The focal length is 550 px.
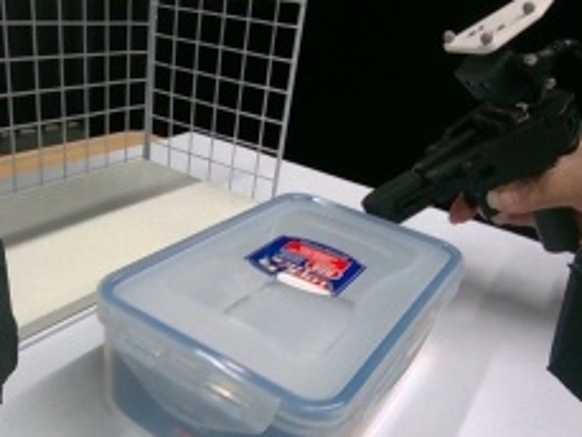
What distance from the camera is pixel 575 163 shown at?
35.8 cm

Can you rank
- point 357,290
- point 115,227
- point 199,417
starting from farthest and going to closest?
1. point 115,227
2. point 357,290
3. point 199,417

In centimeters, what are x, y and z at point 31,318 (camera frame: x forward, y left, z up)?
(29.0, 14.3, -5.5)

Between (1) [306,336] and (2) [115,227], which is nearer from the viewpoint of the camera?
(1) [306,336]

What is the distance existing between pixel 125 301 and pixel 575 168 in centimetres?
28.3

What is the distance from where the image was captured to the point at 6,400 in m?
0.251

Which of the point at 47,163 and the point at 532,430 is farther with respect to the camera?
the point at 47,163

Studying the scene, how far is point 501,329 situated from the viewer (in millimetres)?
398

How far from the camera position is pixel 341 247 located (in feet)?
1.043

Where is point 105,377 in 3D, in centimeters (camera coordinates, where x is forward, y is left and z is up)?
(28.0, 9.8, -8.4)

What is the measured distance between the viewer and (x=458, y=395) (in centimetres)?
32.0

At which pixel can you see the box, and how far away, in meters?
(278, 331), 0.233 meters

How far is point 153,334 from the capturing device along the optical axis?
0.216 m

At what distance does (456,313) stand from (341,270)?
15.3 centimetres

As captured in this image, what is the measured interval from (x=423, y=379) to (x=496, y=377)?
0.049 metres

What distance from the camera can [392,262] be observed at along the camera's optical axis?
1.014 feet

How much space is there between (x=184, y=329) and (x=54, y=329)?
4.95 inches

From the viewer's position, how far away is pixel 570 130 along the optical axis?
1.134 ft
